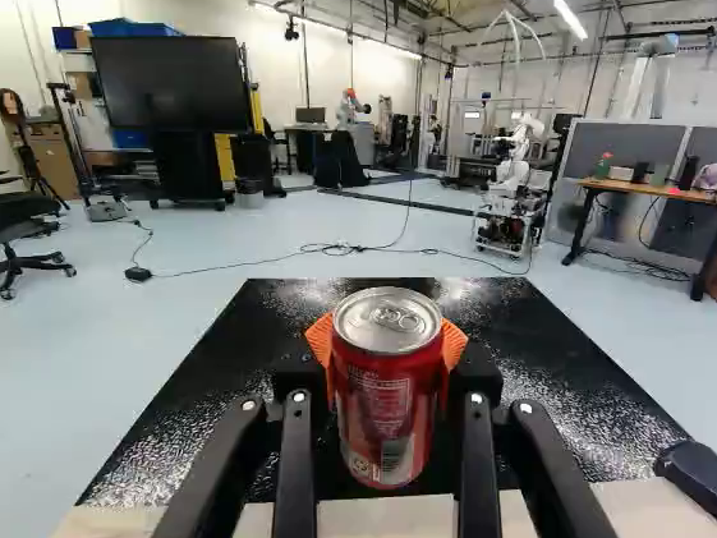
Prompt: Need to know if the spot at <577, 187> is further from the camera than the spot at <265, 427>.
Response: Yes.

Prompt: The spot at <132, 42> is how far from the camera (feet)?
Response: Depth: 10.6 ft.

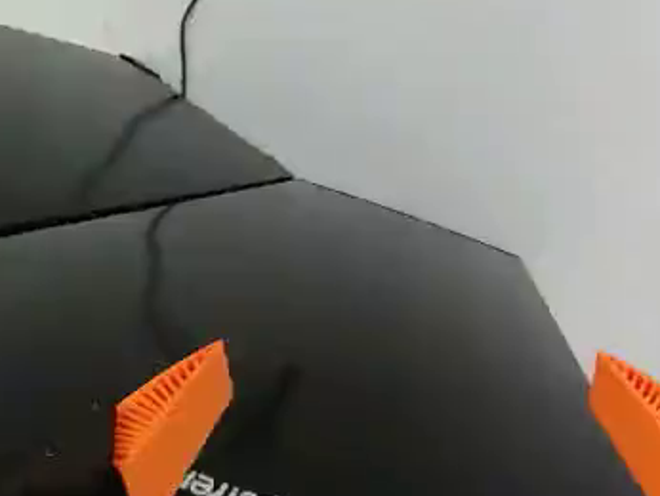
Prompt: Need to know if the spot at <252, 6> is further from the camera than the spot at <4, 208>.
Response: Yes.

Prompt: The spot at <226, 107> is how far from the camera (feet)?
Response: Depth: 3.1 ft.

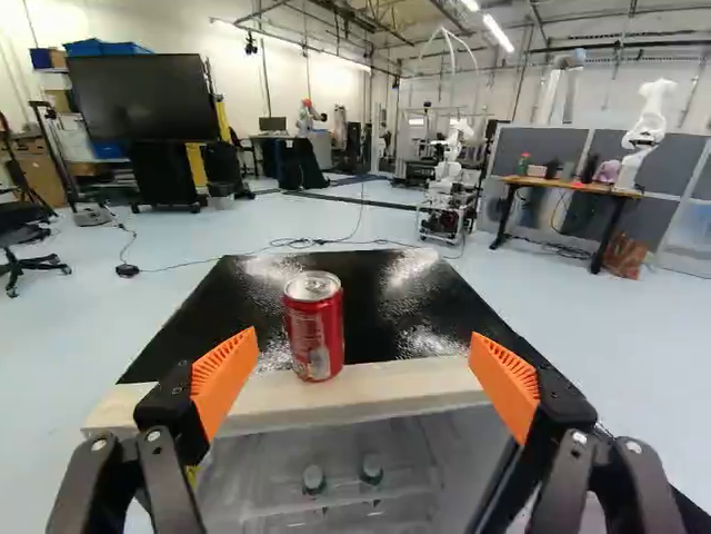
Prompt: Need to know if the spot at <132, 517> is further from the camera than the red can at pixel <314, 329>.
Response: Yes.

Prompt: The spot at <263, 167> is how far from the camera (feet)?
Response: Depth: 23.2 ft.

